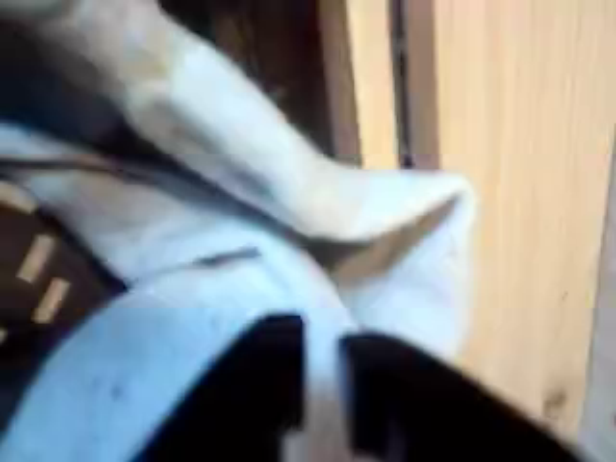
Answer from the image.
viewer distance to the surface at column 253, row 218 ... 0.15 metres.
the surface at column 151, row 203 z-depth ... 0.15 metres.
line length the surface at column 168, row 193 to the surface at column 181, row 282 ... 0.01 metres.
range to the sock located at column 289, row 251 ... 0.15 metres.
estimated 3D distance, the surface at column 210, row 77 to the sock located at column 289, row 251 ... 0.03 metres.
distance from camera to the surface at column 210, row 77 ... 0.12 metres.
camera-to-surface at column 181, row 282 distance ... 0.15 metres.
